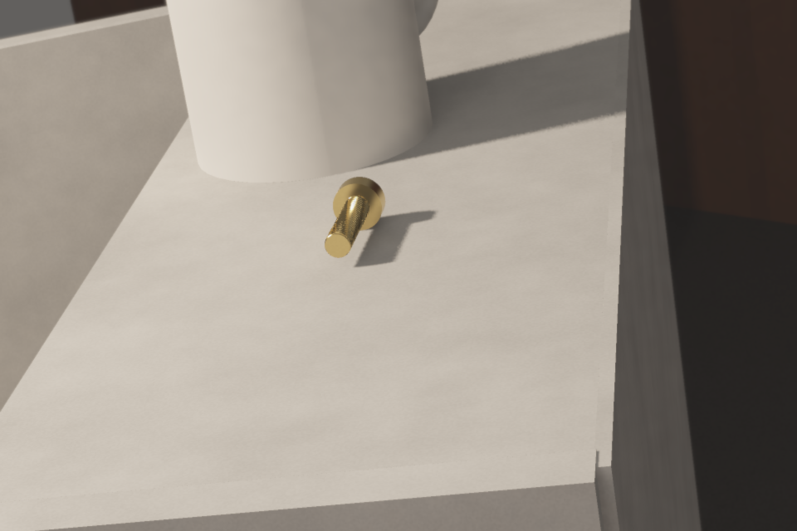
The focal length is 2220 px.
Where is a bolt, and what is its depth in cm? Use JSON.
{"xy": [354, 213], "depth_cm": 66.0}
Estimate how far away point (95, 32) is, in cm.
98.0
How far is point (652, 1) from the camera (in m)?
4.76
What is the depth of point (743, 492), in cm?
362.2
